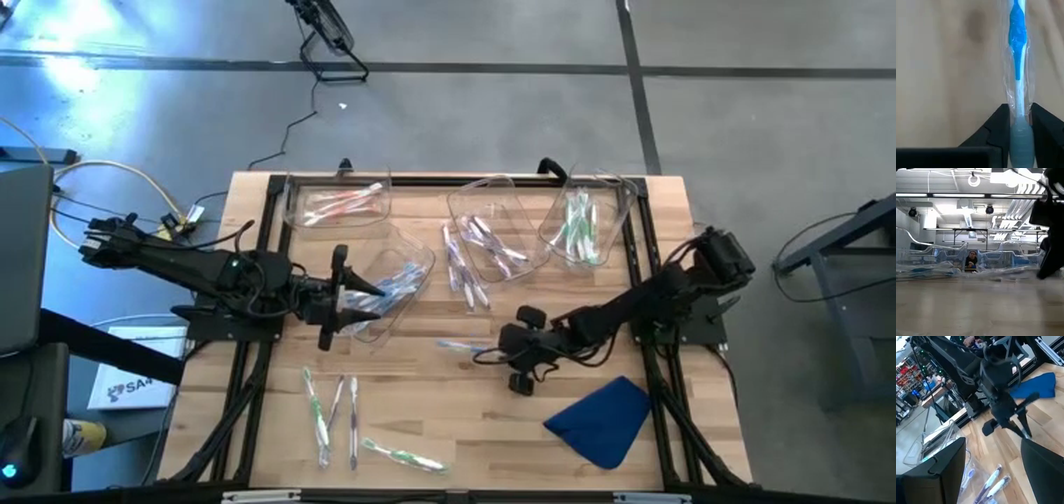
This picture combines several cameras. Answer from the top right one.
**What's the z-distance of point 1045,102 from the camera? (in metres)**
0.114 metres

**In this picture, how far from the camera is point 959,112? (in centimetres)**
12.8 centimetres

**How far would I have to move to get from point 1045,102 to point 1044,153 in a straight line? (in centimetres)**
5.1 centimetres

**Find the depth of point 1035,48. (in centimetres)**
12.6 centimetres

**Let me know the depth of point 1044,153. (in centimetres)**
7.0 centimetres

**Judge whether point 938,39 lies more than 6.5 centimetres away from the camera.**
Yes

